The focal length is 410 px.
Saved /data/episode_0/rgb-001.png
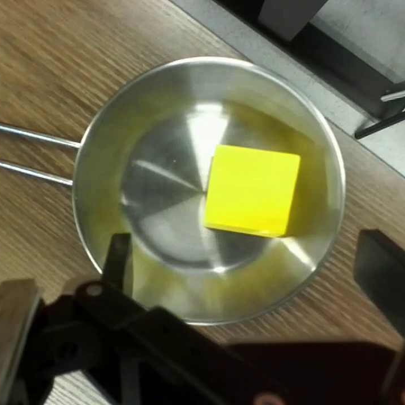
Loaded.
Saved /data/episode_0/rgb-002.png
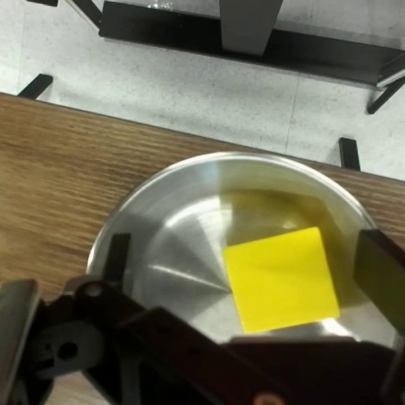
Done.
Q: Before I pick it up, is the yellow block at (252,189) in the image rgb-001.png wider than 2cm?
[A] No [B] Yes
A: B
